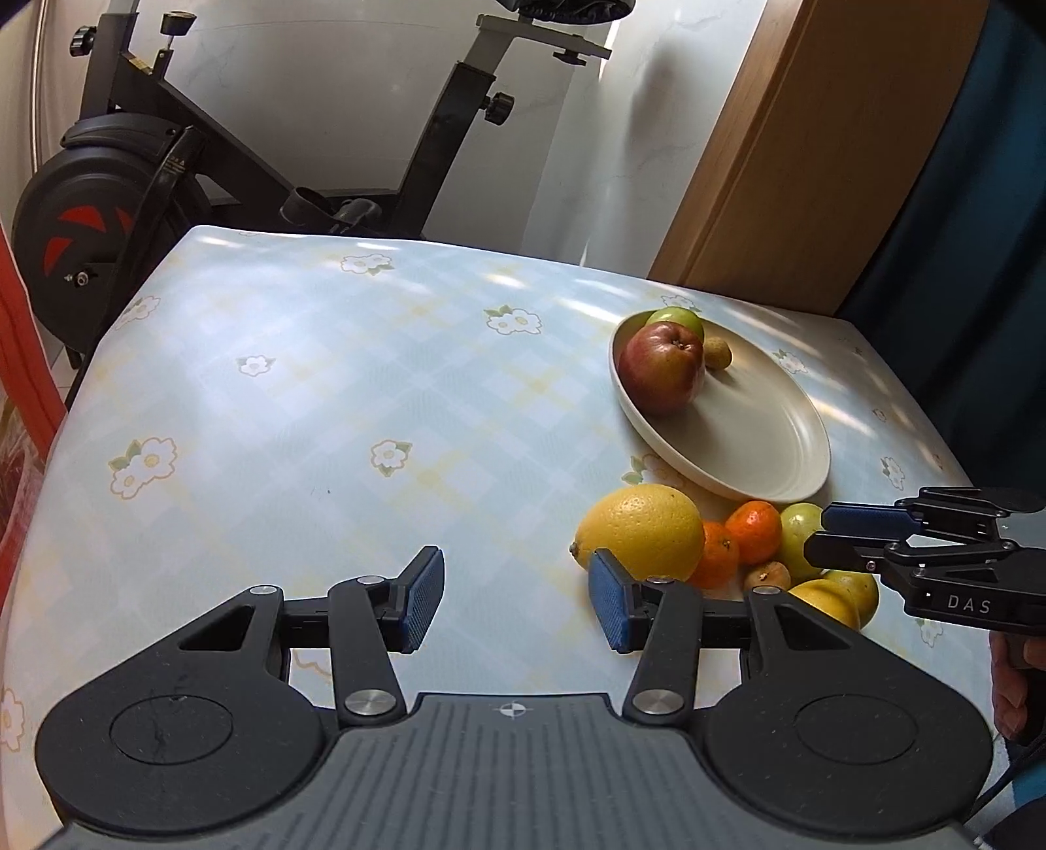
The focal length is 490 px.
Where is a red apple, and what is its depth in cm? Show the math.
Location: (662, 361)
Endpoints: (657, 323), (664, 415)
Span in pixels = √((664 - 657)² + (415 - 323)²) = 92 px
Actual span ≈ 6.1 cm
Depth = focal length × actual span / span in pixels = 490 × 6.1 / 92 = 32.5 cm
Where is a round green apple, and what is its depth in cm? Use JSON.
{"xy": [801, 520], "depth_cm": 25.8}
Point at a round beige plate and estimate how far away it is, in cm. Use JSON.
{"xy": [750, 438], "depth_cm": 34.4}
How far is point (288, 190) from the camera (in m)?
0.62
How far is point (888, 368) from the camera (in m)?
0.55
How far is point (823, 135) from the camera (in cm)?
38.7
